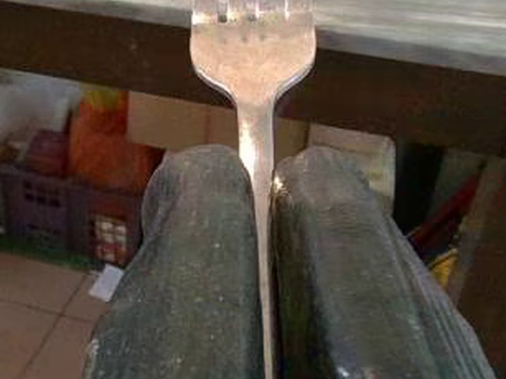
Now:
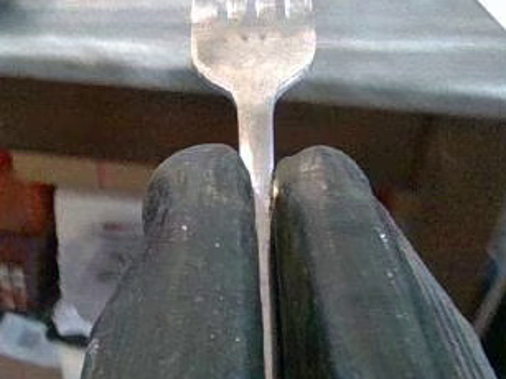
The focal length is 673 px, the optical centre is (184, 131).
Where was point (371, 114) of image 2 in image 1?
[470, 80]
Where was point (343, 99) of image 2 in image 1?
[446, 63]
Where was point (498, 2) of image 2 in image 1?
out of view
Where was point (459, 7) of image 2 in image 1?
out of view
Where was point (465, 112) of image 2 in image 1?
out of view
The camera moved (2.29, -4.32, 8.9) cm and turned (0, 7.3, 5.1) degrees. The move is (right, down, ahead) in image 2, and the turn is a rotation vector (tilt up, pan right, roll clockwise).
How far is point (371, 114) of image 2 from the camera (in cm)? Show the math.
Match in image 1: (470, 80)
Lens distortion: small
Without the rotation = (470, 80) rotated by (0, -7.3, -5.1) degrees = (368, 62)
Parallax in y = 62 - 114 = -52 px
Pixels from centre = 62 - 131 = -69 px
Depth = (focal length * move down - pixels from centre * move ahead) / parallax = (673 * (-4.32) - (-69) * 8.9) / (-52) = (-2907.36 - (-614.1)) / (-52) = -2293.26 / (-52) = 44.1 cm
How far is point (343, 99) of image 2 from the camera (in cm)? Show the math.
Match in image 1: (446, 63)
Lens distortion: small
Without the rotation = (446, 63) rotated by (0, -7.3, -5.1) degrees = (345, 47)
Parallax in y = 47 - 99 = -52 px
Pixels from centre = 47 - 131 = -84 px
Depth = (focal length * move down - pixels from centre * move ahead) / parallax = (673 * (-4.32) - (-84) * 8.9) / (-52) = (-2907.36 - (-747.6)) / (-52) = -2159.76 / (-52) = 41.5 cm
